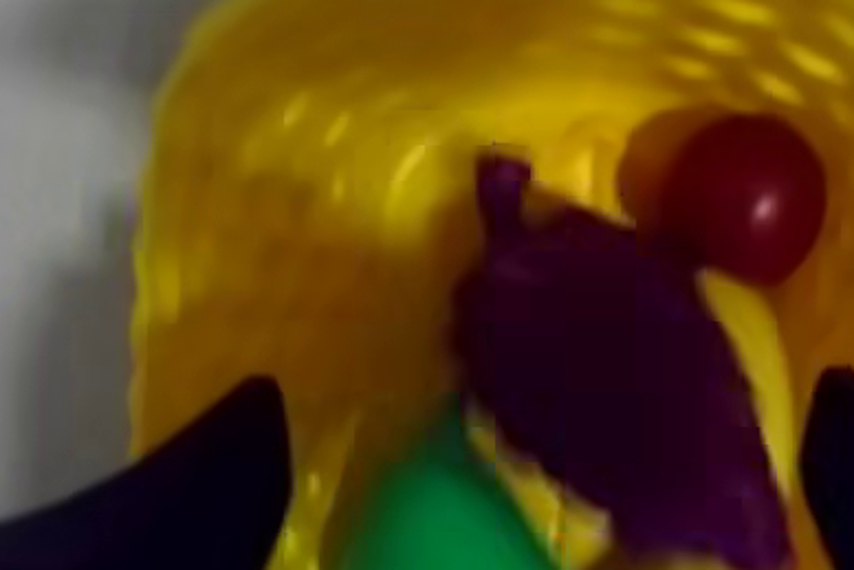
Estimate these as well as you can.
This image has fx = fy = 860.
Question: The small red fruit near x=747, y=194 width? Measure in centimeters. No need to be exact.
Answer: about 5 centimeters

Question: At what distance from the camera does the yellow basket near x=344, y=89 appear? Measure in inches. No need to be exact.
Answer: about 9 inches

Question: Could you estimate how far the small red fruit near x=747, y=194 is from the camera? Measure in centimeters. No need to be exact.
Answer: about 23 centimeters

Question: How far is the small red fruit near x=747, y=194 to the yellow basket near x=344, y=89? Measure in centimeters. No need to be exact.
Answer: about 11 centimeters

